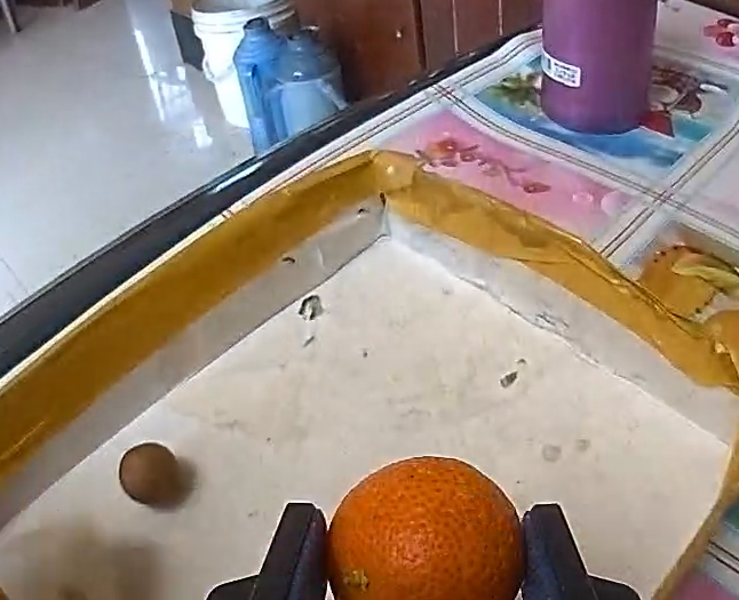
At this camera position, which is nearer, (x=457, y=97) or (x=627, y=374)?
(x=627, y=374)

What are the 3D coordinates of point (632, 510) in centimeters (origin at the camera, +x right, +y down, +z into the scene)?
(8.2, 6.5, 20.2)

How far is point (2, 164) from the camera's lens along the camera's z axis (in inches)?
82.92

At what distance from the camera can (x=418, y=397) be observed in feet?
0.809

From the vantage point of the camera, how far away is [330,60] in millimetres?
1520

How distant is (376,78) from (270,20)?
0.346 m

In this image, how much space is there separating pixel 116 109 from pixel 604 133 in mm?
2186

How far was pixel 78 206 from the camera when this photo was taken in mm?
1815

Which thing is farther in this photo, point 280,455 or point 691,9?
point 691,9

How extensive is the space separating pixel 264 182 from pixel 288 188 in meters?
0.093

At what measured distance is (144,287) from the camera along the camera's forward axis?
239mm

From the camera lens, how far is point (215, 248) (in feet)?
0.829

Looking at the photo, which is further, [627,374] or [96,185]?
[96,185]

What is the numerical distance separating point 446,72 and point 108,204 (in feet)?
5.203

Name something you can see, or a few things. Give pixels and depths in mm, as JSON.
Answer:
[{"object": "brown ball", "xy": [146, 471], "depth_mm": 218}, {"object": "orange", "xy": [424, 557], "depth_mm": 99}]

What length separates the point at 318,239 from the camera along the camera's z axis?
0.280 m

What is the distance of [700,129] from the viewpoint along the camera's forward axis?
36.0 cm

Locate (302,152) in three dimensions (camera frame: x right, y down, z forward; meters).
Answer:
(-0.036, -0.079, 0.370)
